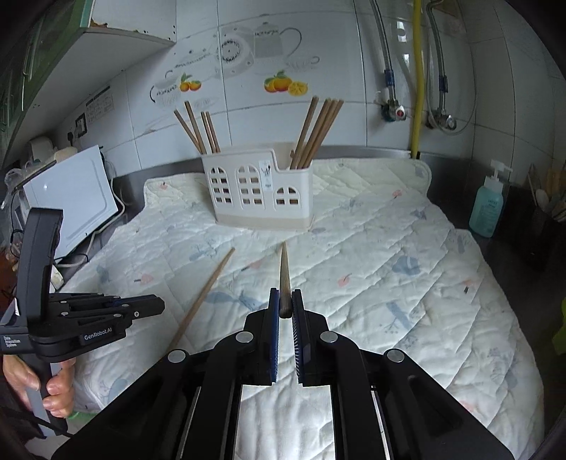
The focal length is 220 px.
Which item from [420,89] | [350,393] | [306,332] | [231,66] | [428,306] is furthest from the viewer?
[231,66]

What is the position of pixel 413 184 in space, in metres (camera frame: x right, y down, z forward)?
(0.320, -0.137, 0.453)

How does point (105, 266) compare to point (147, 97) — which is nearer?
point (105, 266)

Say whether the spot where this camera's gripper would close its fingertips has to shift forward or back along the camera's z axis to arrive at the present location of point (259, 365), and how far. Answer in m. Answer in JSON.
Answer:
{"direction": "back", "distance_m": 0.059}

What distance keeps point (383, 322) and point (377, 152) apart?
0.394 m

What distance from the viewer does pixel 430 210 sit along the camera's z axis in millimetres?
399

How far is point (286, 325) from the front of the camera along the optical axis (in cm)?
21.9

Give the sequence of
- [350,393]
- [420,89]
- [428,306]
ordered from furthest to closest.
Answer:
1. [420,89]
2. [428,306]
3. [350,393]

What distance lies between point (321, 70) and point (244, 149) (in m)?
0.263

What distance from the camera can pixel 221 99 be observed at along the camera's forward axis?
1.445ft

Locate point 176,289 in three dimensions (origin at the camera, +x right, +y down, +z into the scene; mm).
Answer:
(-149, 69, 276)

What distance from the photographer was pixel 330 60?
1.174 ft

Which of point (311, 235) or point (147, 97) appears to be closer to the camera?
point (311, 235)

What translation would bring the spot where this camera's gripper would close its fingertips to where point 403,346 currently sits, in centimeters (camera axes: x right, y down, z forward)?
(11.9, 6.8, 4.4)

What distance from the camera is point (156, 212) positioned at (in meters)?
0.523

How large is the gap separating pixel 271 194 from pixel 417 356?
1.013 feet

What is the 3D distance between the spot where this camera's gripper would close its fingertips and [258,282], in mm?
153

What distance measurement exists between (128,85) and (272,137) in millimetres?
505

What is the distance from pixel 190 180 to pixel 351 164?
40.8 centimetres

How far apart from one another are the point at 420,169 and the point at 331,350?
51.7 centimetres

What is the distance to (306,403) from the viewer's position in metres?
0.144

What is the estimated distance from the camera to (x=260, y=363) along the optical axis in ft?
0.232

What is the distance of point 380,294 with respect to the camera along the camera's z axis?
0.236 metres

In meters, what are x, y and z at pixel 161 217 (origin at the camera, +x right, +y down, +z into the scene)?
(-0.306, -0.060, 0.492)

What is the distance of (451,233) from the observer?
12.29 inches

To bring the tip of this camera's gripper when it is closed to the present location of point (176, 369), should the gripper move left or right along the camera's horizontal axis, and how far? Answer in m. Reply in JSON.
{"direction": "left", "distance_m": 0.037}

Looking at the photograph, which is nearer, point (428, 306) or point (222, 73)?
point (428, 306)
